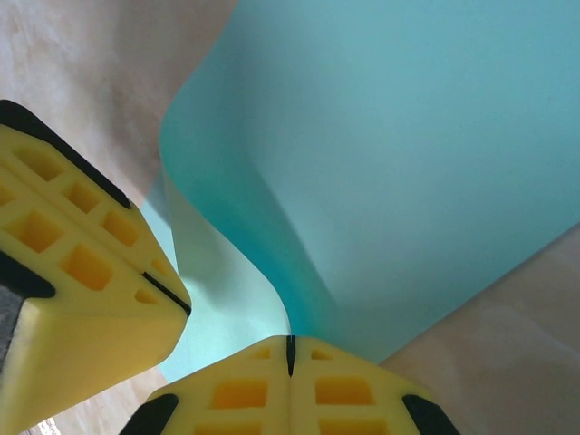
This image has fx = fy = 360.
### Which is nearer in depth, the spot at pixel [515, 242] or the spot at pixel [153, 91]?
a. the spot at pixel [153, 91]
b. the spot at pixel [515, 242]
b. the spot at pixel [515, 242]

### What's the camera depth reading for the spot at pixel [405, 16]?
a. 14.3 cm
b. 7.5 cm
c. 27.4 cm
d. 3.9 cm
b. 7.5 cm

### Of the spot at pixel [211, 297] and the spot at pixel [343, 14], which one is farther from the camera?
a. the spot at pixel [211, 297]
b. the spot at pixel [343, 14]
a. the spot at pixel [211, 297]

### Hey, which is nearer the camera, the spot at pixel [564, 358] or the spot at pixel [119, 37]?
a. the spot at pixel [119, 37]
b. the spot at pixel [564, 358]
b. the spot at pixel [564, 358]

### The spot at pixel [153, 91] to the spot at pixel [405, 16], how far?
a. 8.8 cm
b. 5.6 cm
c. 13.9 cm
a. 8.8 cm

